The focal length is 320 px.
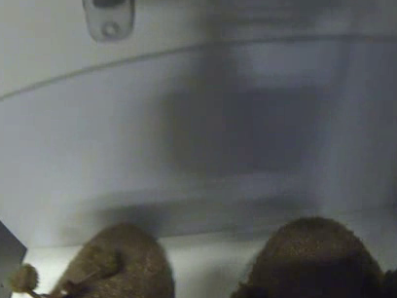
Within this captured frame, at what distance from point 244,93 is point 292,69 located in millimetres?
29

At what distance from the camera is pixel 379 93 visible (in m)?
0.159

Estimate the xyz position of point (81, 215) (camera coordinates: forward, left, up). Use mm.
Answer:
(239, 95, -56)

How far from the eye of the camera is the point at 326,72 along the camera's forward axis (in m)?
0.156

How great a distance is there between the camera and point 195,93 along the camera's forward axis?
0.169 meters

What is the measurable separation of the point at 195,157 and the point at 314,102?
0.081 metres

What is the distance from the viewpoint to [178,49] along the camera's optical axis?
0.152 metres

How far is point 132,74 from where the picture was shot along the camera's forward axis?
0.162 metres

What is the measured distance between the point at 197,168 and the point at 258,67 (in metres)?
0.083

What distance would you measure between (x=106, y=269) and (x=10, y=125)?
12.0 centimetres

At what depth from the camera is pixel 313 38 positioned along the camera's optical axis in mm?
144

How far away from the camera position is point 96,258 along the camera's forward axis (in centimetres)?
17.8

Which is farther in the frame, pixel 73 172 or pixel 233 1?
pixel 73 172

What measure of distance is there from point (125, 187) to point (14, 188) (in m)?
0.094

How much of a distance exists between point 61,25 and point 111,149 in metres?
0.092

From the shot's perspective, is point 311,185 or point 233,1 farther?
point 311,185

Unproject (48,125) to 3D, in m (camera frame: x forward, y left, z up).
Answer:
(0.182, 0.093, 0.019)

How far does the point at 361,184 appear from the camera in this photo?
208 millimetres

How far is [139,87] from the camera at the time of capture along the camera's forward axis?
16.7 cm

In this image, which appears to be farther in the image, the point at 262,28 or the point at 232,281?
the point at 232,281

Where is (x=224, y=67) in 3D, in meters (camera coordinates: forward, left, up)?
(0.158, -0.012, 0.048)
